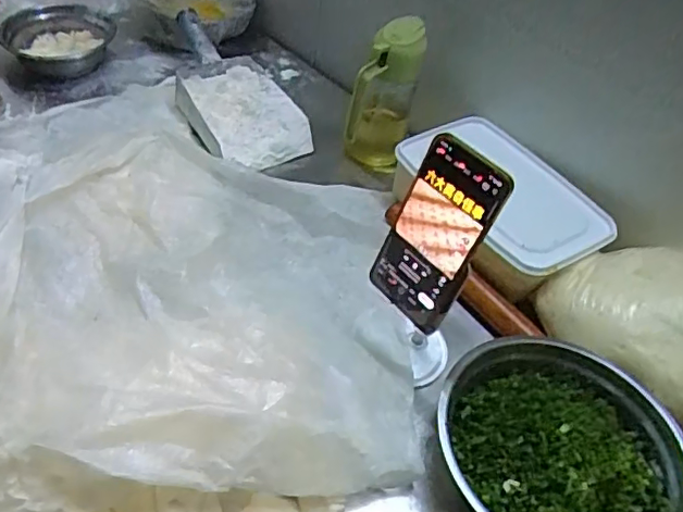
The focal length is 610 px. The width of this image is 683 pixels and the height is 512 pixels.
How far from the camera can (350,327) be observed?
63.8 cm

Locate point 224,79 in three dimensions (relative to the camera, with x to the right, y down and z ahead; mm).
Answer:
(-169, -253, 859)

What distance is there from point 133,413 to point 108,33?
2.248 ft

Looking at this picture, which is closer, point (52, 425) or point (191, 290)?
point (52, 425)

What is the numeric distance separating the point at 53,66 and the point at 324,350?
624mm

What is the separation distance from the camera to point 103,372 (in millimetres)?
499

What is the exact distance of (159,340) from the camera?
52.6 cm

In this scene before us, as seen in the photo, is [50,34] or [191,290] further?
[50,34]

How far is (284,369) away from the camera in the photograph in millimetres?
520

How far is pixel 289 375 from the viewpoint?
517mm

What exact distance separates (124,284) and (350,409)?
0.244m

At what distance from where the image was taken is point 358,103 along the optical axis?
30.71 inches

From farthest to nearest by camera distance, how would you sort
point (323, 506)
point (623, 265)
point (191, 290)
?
1. point (623, 265)
2. point (191, 290)
3. point (323, 506)

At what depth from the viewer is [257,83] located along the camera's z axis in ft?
2.816

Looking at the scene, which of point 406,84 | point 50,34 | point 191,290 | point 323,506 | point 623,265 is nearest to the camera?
point 323,506

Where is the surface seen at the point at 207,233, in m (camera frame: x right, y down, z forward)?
(-0.139, -0.024, 0.613)

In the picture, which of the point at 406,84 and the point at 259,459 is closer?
the point at 259,459

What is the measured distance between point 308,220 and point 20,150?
381 mm

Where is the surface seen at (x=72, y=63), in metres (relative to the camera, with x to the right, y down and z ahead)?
(-0.393, -0.282, 0.848)

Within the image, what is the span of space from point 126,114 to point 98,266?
332 millimetres

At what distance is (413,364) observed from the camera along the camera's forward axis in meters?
0.621

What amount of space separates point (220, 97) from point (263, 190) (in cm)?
22.6

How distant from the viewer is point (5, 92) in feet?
2.759
